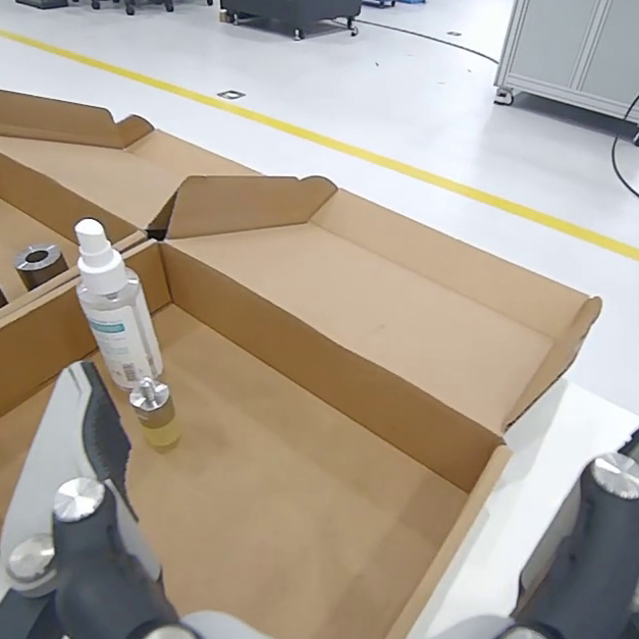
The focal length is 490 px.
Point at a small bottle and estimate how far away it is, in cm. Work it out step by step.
Location: (112, 300)
Endpoints: (84, 313), (142, 291)
Apparent size = √((142 - 84)² + (313 - 291)²) = 62 px
Real size ≈ 4.1 cm
Distance = focal length · real size / apparent size = 490 · 4.1 / 62 = 32.4 cm
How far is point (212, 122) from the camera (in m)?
2.225
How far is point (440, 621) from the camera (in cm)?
28.8
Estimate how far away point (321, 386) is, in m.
0.385
